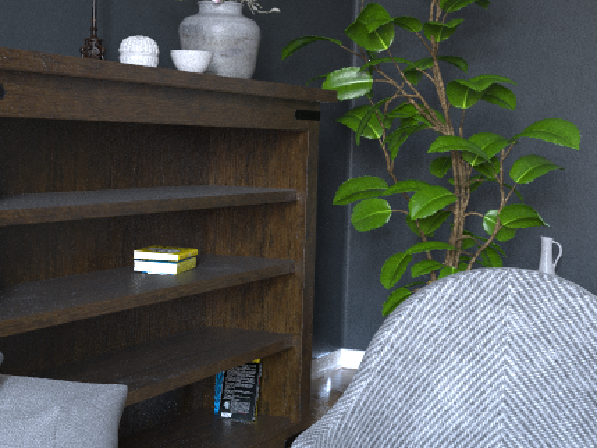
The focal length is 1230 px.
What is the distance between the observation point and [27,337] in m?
3.28

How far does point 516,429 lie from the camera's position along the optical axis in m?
2.02

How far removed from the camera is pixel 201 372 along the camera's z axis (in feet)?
11.3

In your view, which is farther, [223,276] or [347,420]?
[223,276]

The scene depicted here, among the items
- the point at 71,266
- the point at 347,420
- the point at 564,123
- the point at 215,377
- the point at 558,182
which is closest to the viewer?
the point at 347,420

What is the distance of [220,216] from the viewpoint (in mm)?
4148

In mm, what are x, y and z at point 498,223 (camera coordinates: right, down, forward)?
(665, -2, 4059)

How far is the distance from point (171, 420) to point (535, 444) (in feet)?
7.09

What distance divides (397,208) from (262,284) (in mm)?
1411

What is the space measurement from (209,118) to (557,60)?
2.21 metres

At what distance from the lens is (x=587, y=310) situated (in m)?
1.99

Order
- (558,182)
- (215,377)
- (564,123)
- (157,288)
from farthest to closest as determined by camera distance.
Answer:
(558,182) → (215,377) → (564,123) → (157,288)

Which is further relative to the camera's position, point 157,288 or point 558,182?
point 558,182

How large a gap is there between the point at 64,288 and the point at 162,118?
50 centimetres

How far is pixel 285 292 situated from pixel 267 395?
1.16 feet

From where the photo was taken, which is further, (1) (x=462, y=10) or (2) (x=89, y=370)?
(1) (x=462, y=10)

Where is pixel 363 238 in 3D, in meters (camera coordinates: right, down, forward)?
(0.29, 0.06, 5.44)

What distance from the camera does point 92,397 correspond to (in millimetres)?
2035

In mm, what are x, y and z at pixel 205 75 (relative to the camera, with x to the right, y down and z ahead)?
(-237, -379, 3196)

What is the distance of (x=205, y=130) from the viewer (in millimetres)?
4118

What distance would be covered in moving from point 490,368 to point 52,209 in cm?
115

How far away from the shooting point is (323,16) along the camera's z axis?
5.10m

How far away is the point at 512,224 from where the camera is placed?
4033 mm
